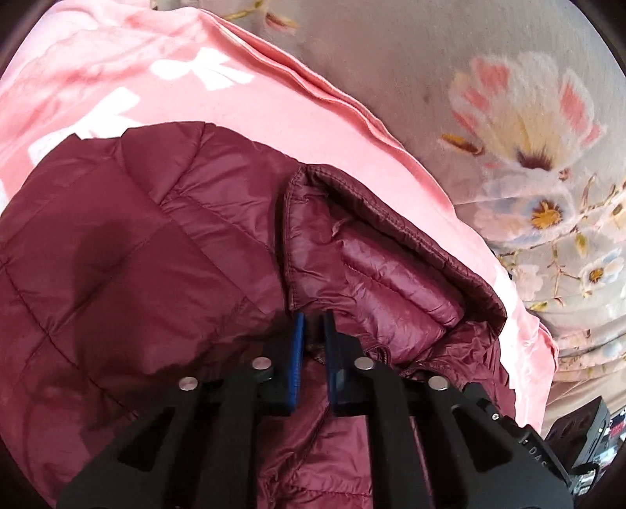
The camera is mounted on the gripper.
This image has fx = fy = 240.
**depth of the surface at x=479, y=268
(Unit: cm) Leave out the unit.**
31.6

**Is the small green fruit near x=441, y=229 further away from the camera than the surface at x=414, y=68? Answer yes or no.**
Not in frame

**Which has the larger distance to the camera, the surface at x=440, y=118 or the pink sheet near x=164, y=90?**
surface at x=440, y=118

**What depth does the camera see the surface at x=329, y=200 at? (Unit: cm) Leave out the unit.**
15.7

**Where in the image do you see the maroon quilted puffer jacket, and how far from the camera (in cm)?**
x=129, y=266, 9.1 cm

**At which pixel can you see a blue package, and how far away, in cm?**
No blue package visible

